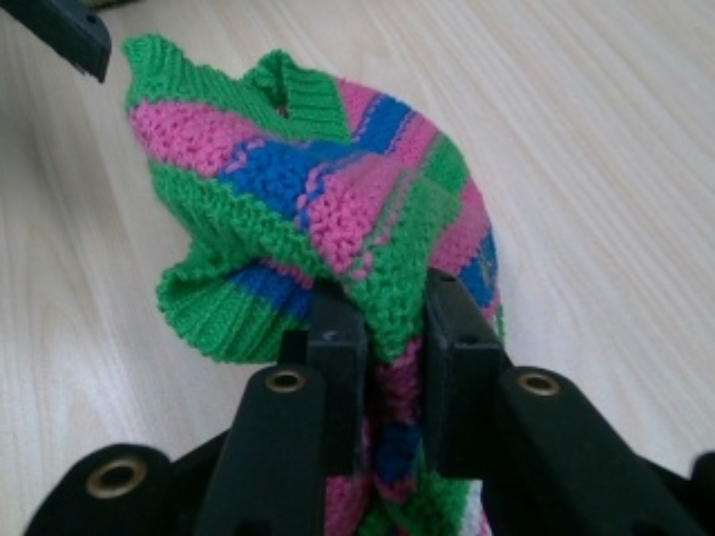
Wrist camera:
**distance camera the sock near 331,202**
8.2 centimeters

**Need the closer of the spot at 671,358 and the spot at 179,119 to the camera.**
The spot at 179,119

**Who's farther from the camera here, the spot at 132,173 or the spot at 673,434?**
The spot at 132,173

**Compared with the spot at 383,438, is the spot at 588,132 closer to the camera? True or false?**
False

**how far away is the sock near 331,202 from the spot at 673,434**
17.2 centimeters

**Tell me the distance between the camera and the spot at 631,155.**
23.4 centimeters

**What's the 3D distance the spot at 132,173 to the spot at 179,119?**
14.6 centimeters

